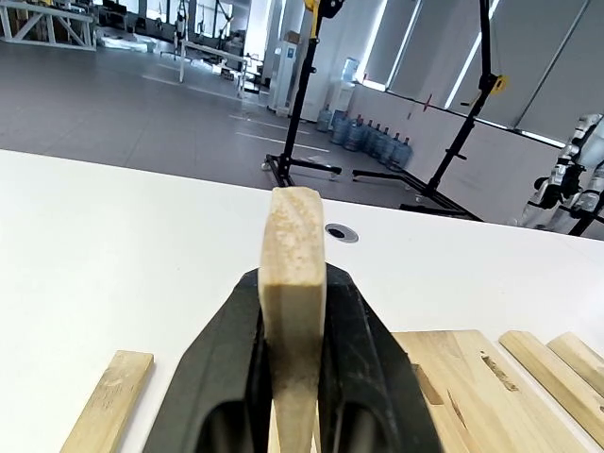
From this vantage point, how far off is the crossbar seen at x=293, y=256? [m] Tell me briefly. Measured from the camera, the crossbar seen at x=293, y=256 is 0.061 m away.
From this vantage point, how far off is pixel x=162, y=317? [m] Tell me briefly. Measured from the camera, pixel x=162, y=317 is 0.249 m away.
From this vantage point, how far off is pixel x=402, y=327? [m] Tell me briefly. Measured from the camera, pixel x=402, y=327 is 0.318 m away.
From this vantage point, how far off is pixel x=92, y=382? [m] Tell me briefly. Measured from the camera, pixel x=92, y=382 is 0.192 m away.
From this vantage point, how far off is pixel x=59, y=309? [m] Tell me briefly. Measured from the camera, pixel x=59, y=309 is 0.230 m away.
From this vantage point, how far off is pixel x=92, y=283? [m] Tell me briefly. Measured from the camera, pixel x=92, y=283 is 0.259 m away.
